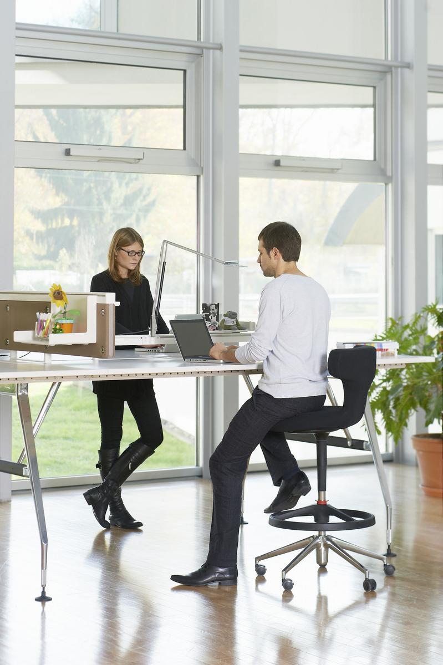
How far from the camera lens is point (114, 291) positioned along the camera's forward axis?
24.5 feet

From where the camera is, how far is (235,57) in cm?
980

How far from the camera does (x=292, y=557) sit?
6.69 metres

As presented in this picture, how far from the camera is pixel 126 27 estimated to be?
958cm

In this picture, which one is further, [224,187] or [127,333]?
[224,187]

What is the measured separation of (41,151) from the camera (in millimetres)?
9217

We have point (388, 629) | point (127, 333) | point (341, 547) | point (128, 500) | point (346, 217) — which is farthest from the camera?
point (346, 217)

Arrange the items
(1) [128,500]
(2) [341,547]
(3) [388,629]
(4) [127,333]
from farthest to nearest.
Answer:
(1) [128,500] → (4) [127,333] → (2) [341,547] → (3) [388,629]

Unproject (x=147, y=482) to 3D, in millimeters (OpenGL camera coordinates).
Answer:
(-458, -934, -9652)

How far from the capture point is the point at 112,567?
6.45m

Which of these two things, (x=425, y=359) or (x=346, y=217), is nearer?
(x=425, y=359)

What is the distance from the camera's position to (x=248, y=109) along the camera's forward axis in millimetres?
10147

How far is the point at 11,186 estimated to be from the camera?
845 centimetres

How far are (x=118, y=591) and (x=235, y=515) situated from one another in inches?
20.8

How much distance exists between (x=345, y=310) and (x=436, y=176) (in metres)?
1.24

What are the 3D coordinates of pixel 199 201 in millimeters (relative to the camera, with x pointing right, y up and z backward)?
(-140, 844, -10048)

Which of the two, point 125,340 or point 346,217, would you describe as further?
point 346,217

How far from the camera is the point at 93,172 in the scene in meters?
9.53

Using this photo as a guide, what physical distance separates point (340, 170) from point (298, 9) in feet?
3.75

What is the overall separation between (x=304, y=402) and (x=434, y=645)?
1265 millimetres

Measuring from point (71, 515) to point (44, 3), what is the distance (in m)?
3.16

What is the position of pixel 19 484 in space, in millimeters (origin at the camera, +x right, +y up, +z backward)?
(-1173, -885, -9038)

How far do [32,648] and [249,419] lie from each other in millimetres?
1389
